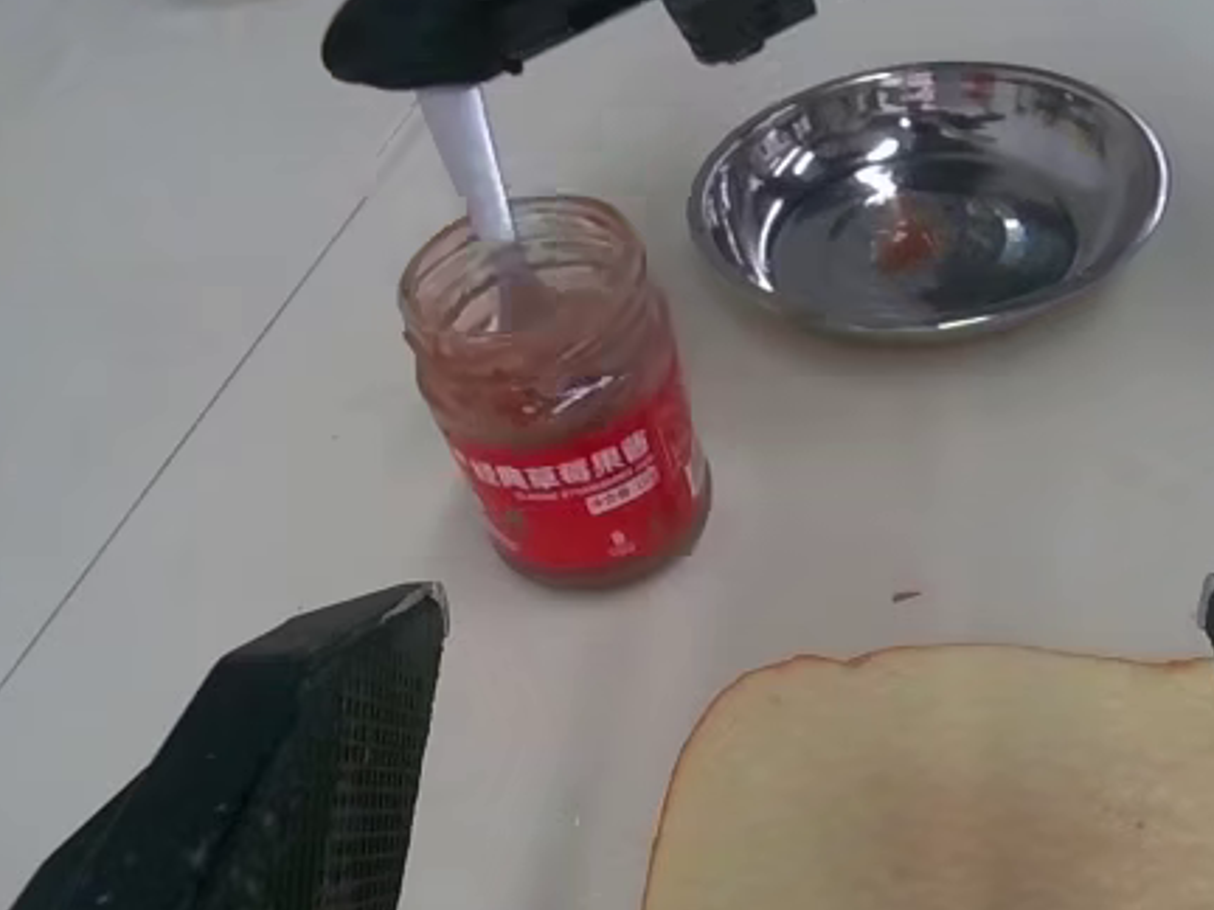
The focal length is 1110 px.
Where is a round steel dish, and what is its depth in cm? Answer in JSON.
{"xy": [934, 200], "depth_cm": 35.6}
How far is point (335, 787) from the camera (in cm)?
7.4
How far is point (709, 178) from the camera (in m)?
0.360
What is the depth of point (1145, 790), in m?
0.216
